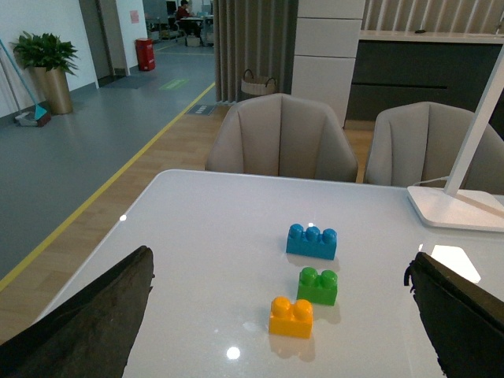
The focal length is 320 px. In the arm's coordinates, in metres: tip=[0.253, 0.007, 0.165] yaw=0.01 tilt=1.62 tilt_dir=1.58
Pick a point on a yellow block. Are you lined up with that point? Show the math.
Yellow block: at (290, 317)
Going straight down, the gripper lands: below the picture
Offset right in the picture ~ 0.055 m
Offset up in the picture ~ 0.240 m
Picture right, in the arm's axes = (cos(yaw), sin(yaw)) = (cos(0.01), sin(0.01)) = (1.000, 0.010)
Picture up, in the arm's axes = (-sin(yaw), cos(yaw)) = (-0.010, 1.000)
Move = offset right * picture right + offset up * picture up = 0.055 * (1.000, 0.010) + 0.240 * (-0.010, 1.000) = (0.053, 0.241) m
Goal = tip + move = (0.253, 0.007) + (0.053, 0.241) = (0.306, 0.248) m
Distance to move = sqrt(0.053**2 + 0.241**2) = 0.247 m
Lined up (within 0.02 m)? 0.247 >= 0.02, so no
